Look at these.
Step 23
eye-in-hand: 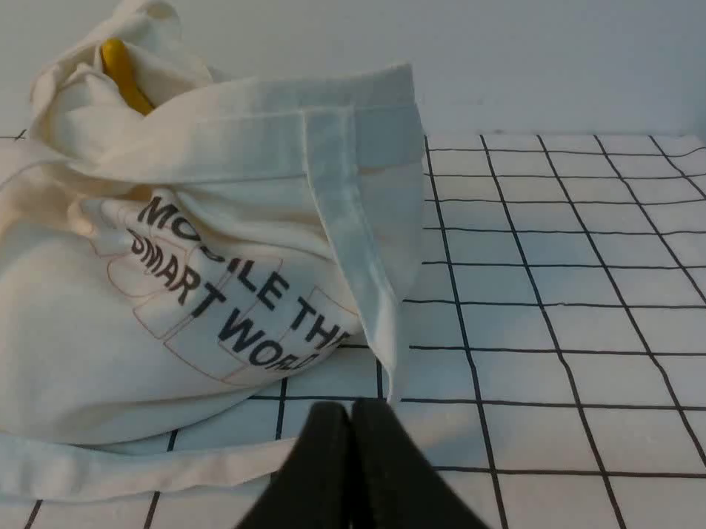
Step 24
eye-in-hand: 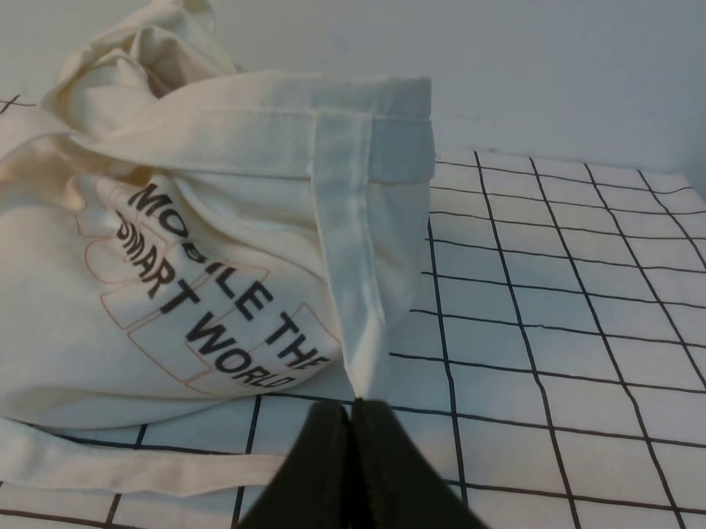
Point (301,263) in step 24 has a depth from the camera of 260 mm.
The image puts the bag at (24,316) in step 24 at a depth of 246 mm.
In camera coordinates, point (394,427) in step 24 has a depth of 102 mm.
